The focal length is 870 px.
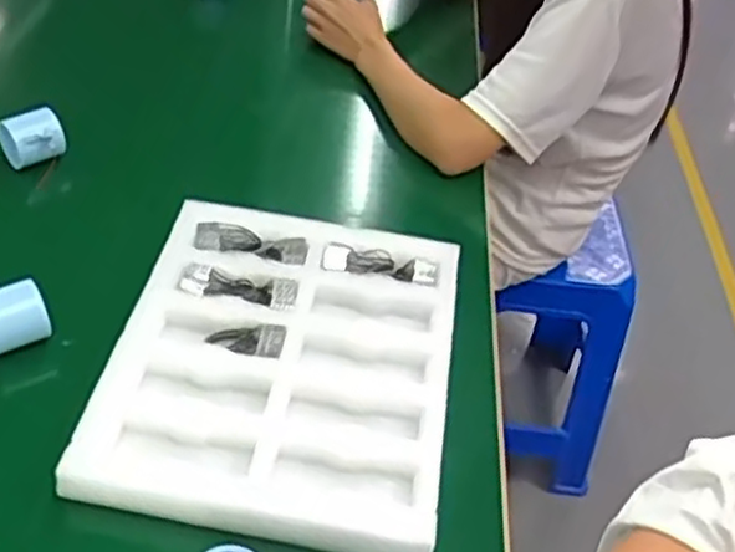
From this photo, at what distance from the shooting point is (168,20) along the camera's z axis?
4.399 feet

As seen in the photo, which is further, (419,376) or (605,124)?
(605,124)

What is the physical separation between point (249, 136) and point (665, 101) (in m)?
0.656

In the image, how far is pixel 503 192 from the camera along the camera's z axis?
3.992ft

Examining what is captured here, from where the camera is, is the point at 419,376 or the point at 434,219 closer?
the point at 419,376

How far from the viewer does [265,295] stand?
2.661 feet

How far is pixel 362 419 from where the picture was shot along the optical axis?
0.731 metres

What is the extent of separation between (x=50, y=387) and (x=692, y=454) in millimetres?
621

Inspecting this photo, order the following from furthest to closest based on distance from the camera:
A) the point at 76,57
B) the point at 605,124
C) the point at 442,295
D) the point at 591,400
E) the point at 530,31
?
1. the point at 591,400
2. the point at 76,57
3. the point at 605,124
4. the point at 530,31
5. the point at 442,295

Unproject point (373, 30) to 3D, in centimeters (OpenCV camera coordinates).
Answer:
(0.8, -32.7, 115.3)

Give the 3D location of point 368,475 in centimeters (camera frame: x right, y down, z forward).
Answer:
(0.1, 15.5, 68.5)

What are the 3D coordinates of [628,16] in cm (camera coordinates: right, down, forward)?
(30.0, -29.9, 100.8)

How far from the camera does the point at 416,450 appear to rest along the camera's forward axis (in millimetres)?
695

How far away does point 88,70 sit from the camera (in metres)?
1.400

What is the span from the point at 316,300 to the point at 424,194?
10.57 inches

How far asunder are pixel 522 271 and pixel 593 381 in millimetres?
318

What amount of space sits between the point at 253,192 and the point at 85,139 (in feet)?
0.977

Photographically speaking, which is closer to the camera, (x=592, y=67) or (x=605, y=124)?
(x=592, y=67)

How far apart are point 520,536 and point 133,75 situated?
3.732 ft

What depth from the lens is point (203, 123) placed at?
1.438 m

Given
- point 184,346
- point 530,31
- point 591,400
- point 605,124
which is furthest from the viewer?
point 591,400

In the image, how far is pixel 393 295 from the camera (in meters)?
0.822

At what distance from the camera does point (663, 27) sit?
103.8cm
